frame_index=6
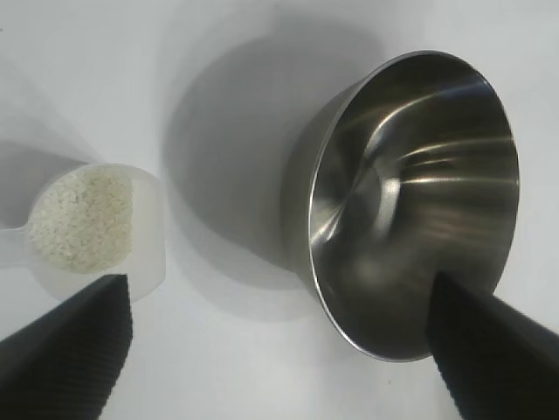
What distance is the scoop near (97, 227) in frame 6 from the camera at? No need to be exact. 27 cm.
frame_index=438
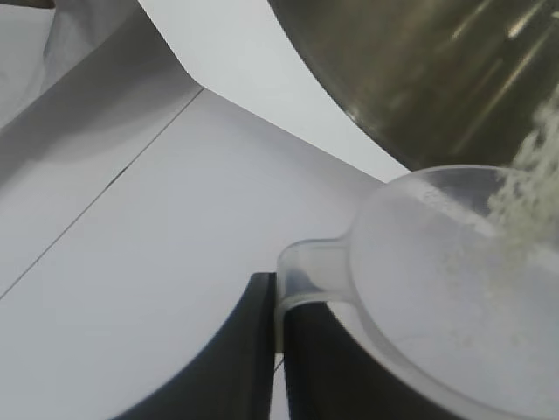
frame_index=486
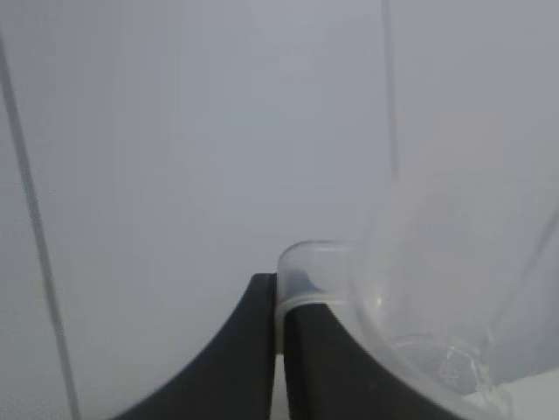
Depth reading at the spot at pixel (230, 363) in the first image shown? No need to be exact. 37 cm.
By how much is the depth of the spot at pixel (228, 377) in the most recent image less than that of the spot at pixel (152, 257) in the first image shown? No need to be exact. 21 cm.
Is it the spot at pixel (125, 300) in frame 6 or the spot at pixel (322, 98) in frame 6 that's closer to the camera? The spot at pixel (125, 300) in frame 6.
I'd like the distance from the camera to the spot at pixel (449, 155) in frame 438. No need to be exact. 22 cm.
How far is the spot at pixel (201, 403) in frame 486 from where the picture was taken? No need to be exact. 6 cm.
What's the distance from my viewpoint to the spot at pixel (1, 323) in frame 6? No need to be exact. 28 cm.
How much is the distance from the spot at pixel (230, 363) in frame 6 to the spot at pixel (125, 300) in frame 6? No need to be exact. 28 cm.
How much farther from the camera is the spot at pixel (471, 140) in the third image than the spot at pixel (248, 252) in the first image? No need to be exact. 7 cm.
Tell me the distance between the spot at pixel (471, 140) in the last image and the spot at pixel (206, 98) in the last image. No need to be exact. 25 cm.
